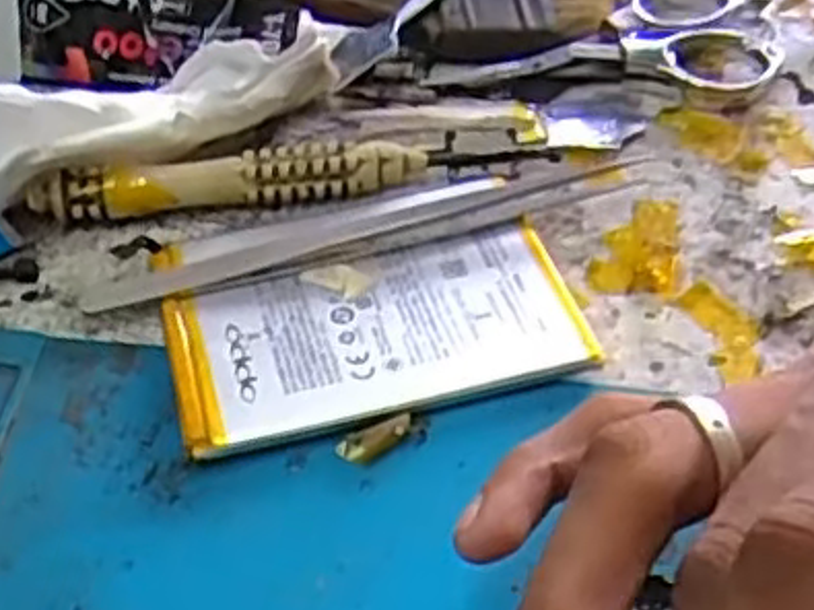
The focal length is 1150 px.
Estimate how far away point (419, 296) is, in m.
0.250
